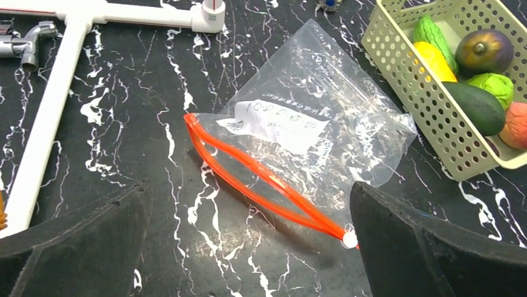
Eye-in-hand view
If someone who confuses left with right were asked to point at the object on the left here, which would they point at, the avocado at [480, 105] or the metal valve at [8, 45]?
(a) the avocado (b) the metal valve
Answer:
a
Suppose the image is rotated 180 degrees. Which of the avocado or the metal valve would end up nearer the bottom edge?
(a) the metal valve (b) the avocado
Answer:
a
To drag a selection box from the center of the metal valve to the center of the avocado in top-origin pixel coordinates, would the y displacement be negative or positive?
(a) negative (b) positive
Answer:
b
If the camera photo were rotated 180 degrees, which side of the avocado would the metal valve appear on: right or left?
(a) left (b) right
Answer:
b
